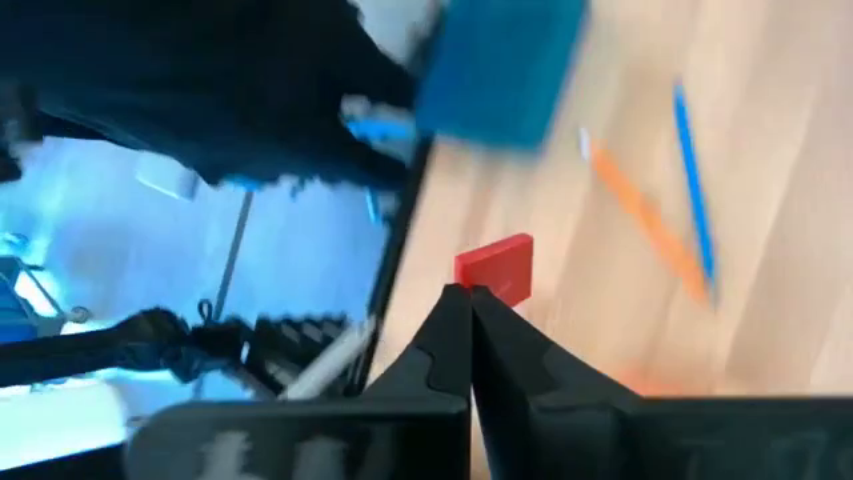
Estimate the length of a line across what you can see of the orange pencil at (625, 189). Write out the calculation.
Real span ≈ 18.2 cm
Edge pixels: (580, 132), (706, 292)
Apparent span = √((706 − 580)² + (292 − 132)²) = 204 px
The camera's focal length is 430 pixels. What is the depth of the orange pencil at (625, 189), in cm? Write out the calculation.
Distance from the camera = focal length × real span ÷ apparent span = 430 × 18.2 ÷ 204 = 38.4 cm
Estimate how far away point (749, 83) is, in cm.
34.8
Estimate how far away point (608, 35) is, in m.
0.421
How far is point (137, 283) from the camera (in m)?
2.193
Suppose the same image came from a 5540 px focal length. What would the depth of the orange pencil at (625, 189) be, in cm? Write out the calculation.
Distance from the camera = focal length × real span ÷ apparent span = 5540 × 18.2 ÷ 204 = 494.3 cm
